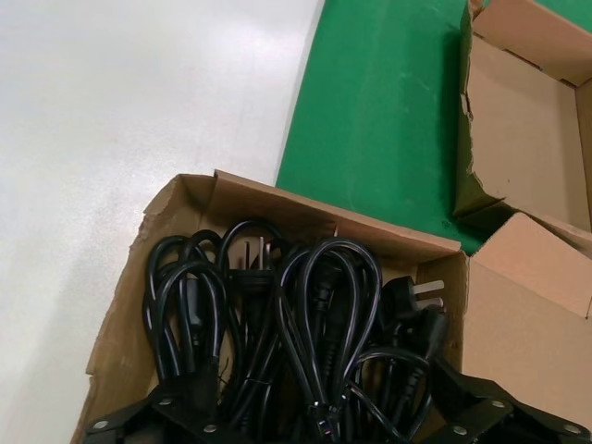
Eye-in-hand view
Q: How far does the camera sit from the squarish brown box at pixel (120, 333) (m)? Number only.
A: 0.198
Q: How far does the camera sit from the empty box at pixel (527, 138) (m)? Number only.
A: 0.396
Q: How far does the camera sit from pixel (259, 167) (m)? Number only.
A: 0.287
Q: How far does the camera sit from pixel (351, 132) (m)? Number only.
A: 0.323
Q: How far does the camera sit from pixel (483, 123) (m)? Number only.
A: 0.379
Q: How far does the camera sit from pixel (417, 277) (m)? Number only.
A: 0.290
